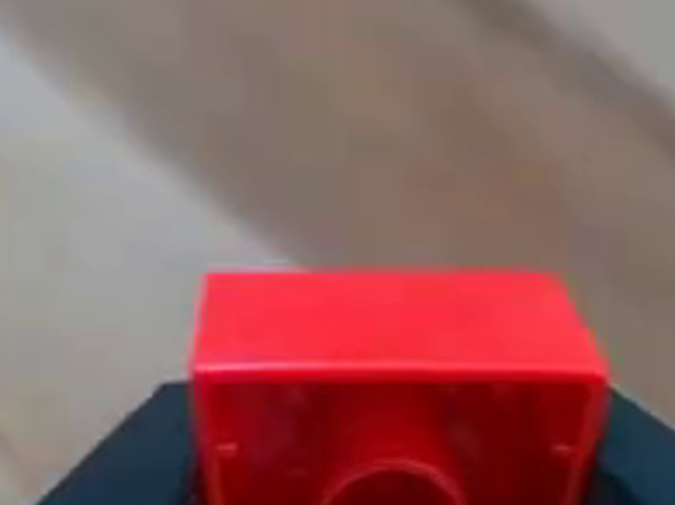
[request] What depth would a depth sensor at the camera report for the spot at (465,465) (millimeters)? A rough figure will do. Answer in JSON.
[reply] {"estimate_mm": 88}
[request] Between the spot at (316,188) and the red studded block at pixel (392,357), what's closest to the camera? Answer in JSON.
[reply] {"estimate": "red studded block at pixel (392,357)"}
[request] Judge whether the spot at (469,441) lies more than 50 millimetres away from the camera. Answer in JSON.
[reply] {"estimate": true}
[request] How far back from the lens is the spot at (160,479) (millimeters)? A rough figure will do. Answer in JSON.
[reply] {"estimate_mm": 83}
